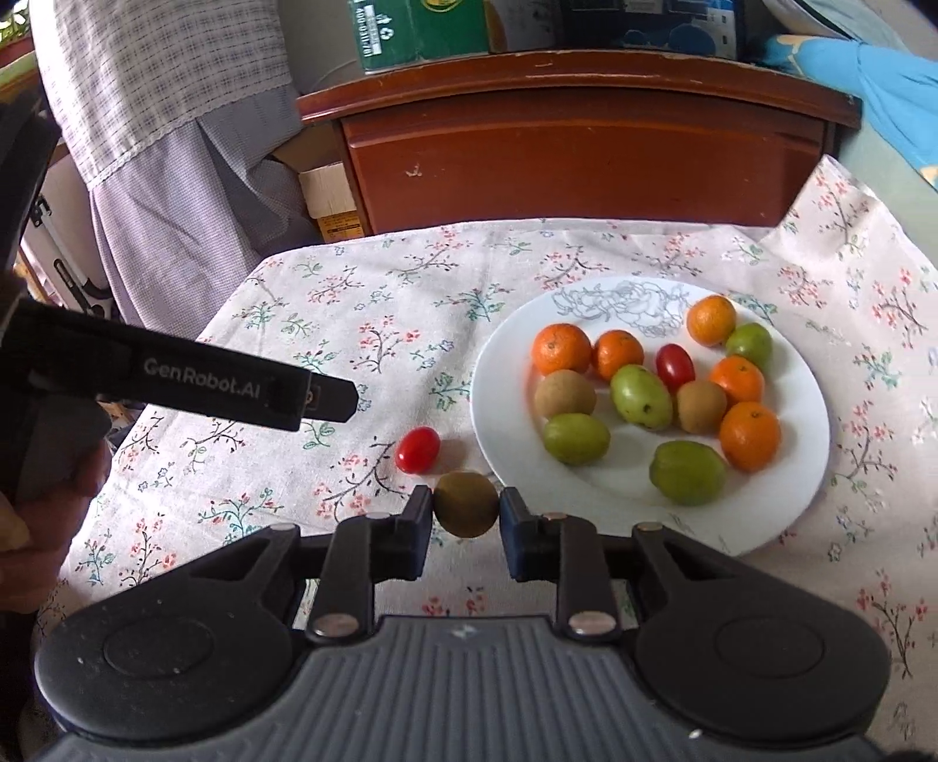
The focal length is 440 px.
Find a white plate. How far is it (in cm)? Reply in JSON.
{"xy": [614, 493], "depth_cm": 18.9}
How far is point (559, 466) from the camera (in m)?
0.200
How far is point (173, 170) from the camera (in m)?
0.433
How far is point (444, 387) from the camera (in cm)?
26.5
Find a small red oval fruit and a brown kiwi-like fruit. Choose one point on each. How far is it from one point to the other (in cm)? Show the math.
Small red oval fruit: at (418, 448), depth ≈ 21.6 cm
Brown kiwi-like fruit: at (464, 496), depth ≈ 13.5 cm
Offset in the image plane ≈ 2.3 cm
Depth offset = 21.6 - 13.5 = 8.1 cm
Distance = sqrt(offset in the image plane^2 + depth offset^2) = sqrt(2.3^2 + 8.1^2) = 8.4 cm
